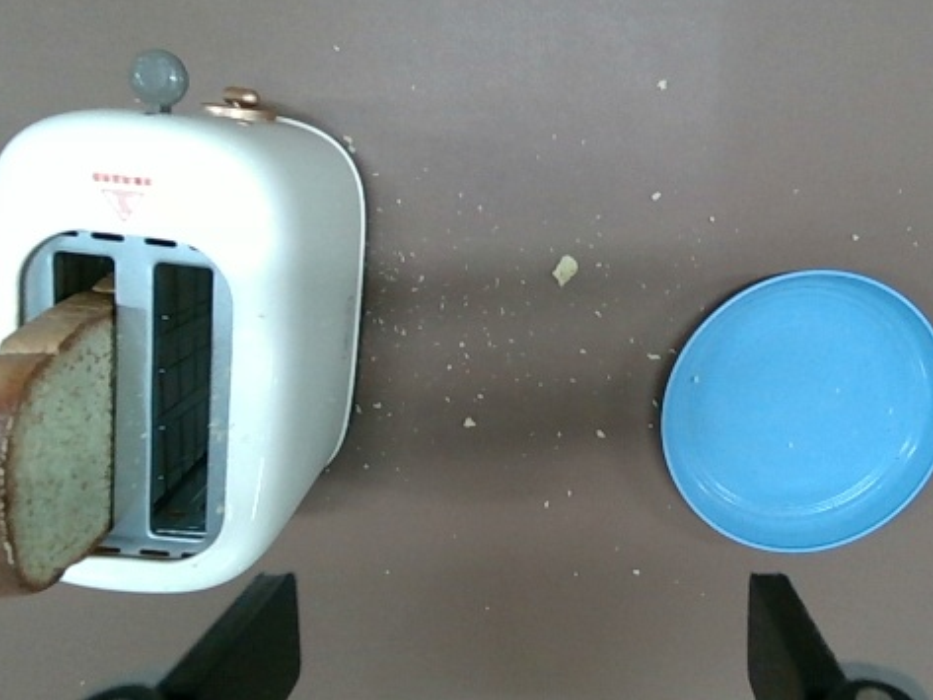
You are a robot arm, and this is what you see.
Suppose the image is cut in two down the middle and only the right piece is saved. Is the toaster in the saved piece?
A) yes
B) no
B) no

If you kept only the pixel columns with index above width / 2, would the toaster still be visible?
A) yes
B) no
B) no

